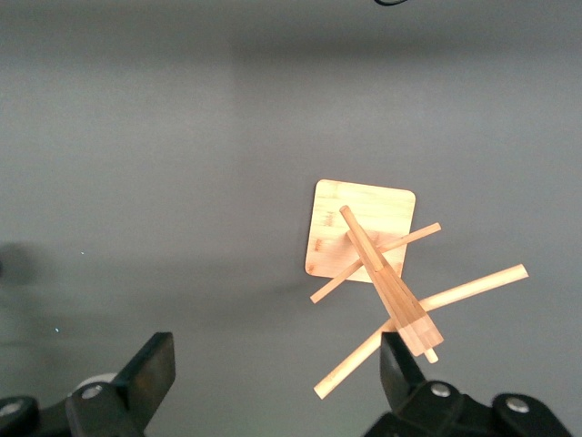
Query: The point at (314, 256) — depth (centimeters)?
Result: About 58.6 centimeters from the camera.
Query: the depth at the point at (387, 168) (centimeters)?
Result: Maybe 56.3 centimeters.
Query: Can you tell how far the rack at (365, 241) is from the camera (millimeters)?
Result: About 351 millimeters.
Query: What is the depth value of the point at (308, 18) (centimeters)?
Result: That's 52.6 centimeters.
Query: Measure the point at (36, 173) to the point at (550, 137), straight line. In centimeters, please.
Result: approx 83.4 centimeters
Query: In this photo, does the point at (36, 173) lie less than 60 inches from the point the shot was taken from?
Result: yes
